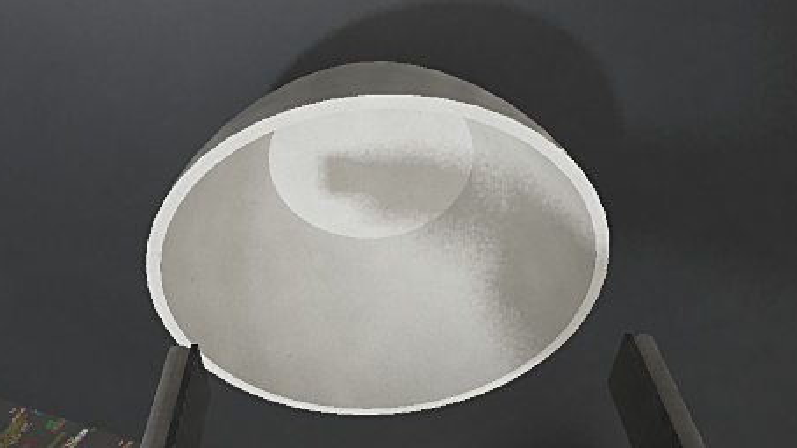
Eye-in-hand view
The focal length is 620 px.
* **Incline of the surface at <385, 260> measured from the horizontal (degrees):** 60
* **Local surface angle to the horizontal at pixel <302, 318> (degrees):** 67
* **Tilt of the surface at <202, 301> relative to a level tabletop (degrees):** 75
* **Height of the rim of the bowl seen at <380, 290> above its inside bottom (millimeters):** 53
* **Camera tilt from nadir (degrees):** 43
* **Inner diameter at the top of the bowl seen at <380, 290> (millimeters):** 107
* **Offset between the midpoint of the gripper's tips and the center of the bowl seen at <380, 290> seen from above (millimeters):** 7
